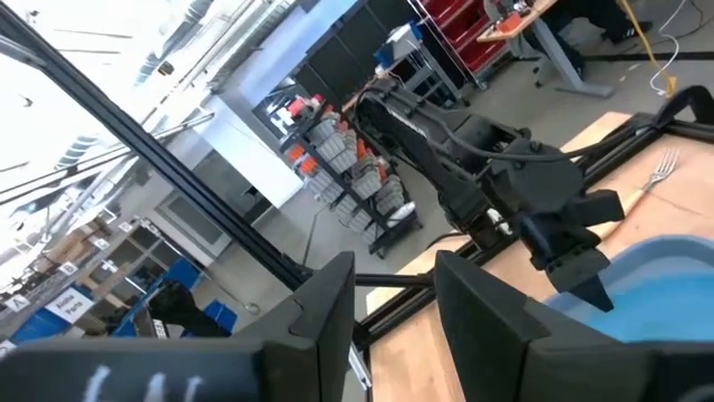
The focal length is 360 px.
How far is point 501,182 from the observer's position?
1.244ft

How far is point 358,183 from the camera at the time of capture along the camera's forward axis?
285.8 centimetres

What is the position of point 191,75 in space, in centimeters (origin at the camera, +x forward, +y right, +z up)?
(423.6, -197.1, 150.2)

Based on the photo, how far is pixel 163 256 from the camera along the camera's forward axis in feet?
12.508

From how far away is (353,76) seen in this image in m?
4.428

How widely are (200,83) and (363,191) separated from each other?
283.6 centimetres

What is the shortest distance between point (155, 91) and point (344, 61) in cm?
219.9

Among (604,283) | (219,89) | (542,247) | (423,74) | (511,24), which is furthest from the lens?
(219,89)

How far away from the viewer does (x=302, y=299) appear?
2.84 inches

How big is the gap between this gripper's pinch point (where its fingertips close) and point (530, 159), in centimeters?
29.1

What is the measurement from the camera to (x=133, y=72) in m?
3.672

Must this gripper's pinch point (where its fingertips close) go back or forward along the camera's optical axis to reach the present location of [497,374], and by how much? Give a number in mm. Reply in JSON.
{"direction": "back", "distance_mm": 41}

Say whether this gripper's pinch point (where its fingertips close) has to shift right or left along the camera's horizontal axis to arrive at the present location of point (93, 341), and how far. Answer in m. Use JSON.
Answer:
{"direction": "left", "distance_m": 0.037}

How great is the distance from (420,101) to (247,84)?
4.736 m

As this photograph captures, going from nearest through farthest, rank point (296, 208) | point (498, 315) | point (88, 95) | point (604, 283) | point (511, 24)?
point (498, 315) < point (604, 283) < point (88, 95) < point (511, 24) < point (296, 208)

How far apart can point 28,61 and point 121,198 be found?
14.482 ft

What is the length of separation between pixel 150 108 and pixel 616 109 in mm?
4531

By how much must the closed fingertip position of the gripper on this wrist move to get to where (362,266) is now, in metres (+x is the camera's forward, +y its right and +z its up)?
(2.936, 0.018, -0.513)

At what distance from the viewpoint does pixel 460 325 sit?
0.085 meters

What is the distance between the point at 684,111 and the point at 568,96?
8.236 ft

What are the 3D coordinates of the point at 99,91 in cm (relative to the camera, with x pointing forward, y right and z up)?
(61.0, -44.1, 19.1)

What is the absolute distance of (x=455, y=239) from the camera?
2.850 feet

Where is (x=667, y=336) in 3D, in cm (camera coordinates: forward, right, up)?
(42.1, 36.3, -15.7)

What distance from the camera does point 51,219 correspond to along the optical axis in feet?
12.674

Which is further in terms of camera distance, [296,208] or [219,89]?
[296,208]

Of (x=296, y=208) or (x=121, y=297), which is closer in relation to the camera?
(x=121, y=297)

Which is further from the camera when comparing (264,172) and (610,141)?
(264,172)
